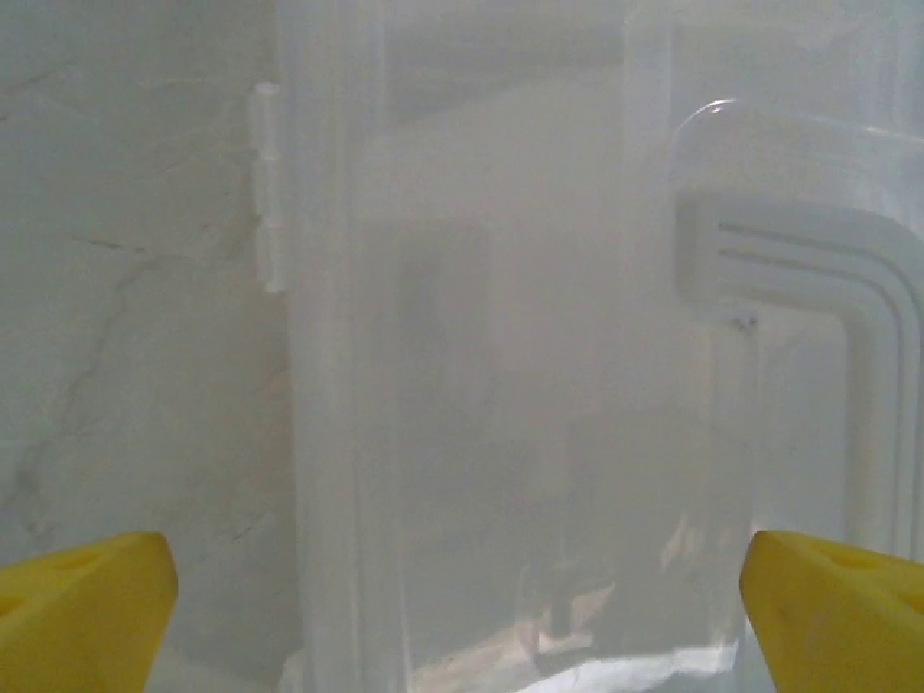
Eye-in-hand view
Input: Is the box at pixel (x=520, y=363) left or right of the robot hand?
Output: right
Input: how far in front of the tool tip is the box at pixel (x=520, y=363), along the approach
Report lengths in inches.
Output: 4.9in
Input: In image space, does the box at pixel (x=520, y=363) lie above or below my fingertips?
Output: above
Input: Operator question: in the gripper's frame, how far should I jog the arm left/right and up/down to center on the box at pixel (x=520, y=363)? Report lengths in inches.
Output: right 1.0in, then down 1.1in
